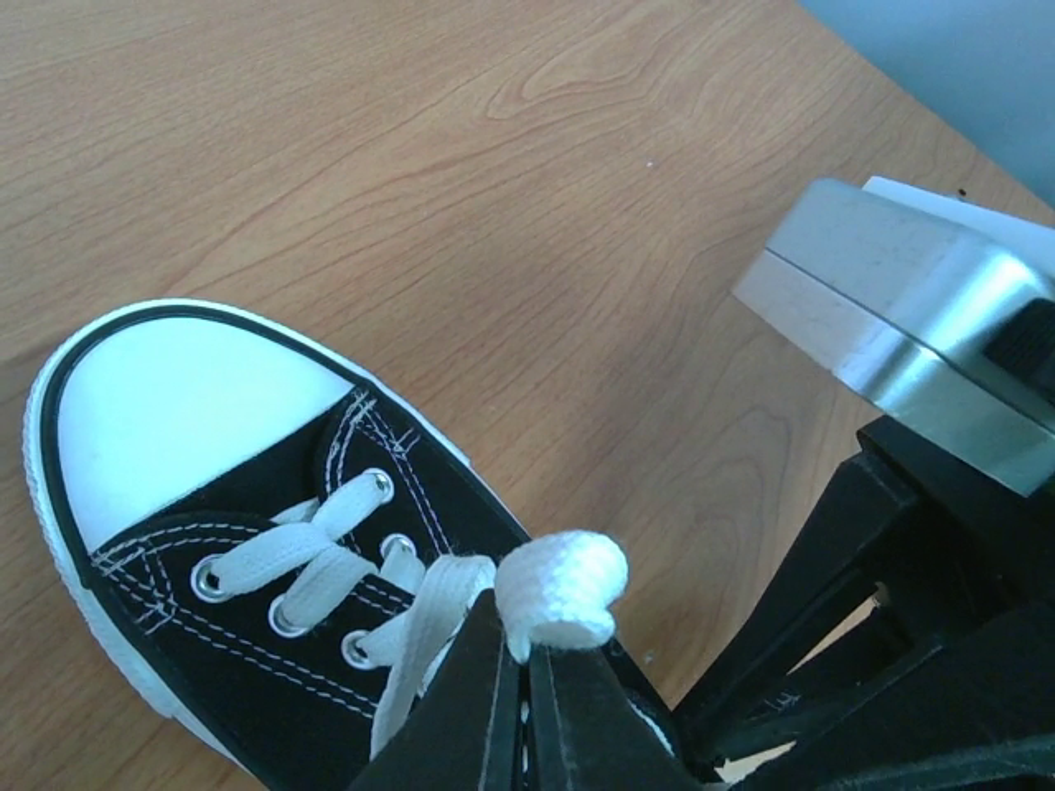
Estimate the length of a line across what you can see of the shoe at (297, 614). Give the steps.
Actual span ≈ 8.8 cm
Edge pixels: (209, 742), (431, 424)
Apparent span = √((431 − 209)² + (742 − 424)²) = 388 px
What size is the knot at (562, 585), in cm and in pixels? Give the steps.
Actual span ≈ 1.5 cm
Edge pixels: (551, 536), (576, 647)
Apparent span = √((576 − 551)² + (647 − 536)²) = 114 px
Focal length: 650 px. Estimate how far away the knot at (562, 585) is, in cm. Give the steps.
Depth = focal length × actual span ÷ apparent span = 650 × 1.5 ÷ 114 = 8.6 cm
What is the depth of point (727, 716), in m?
0.144
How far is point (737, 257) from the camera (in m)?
0.303
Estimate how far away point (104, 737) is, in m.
0.143
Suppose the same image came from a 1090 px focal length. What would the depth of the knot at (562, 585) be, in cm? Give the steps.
Depth = focal length × actual span ÷ apparent span = 1090 × 1.5 ÷ 114 = 14.3 cm
